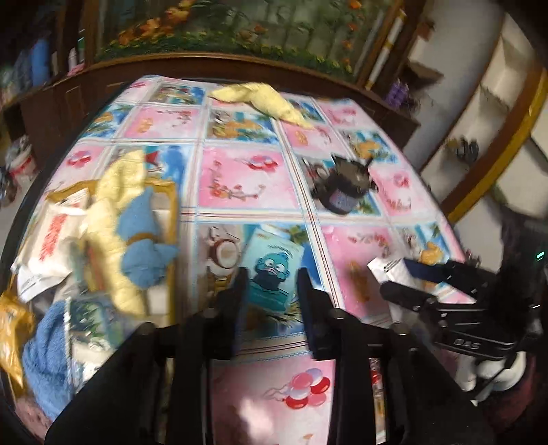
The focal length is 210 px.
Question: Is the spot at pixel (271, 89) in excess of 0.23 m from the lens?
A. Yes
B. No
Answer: A

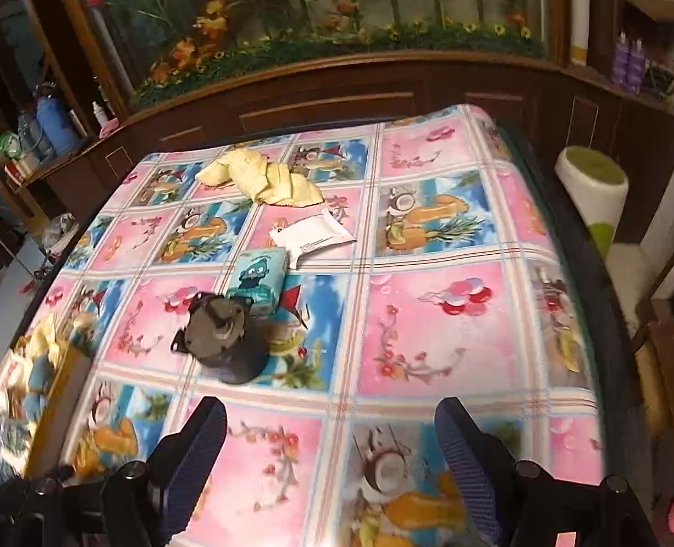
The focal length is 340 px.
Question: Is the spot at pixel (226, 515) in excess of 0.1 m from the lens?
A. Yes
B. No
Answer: A

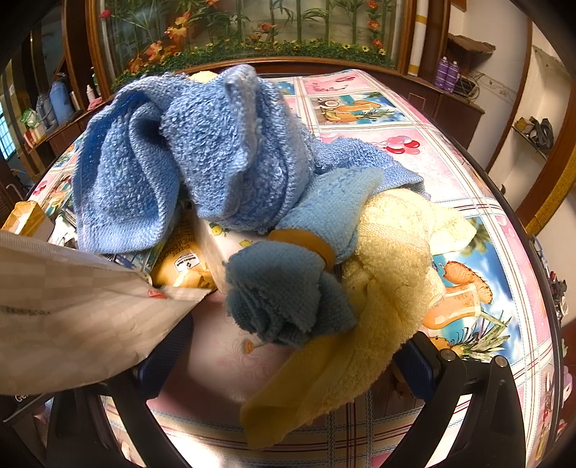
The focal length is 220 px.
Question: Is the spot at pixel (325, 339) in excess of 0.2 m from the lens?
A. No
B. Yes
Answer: A

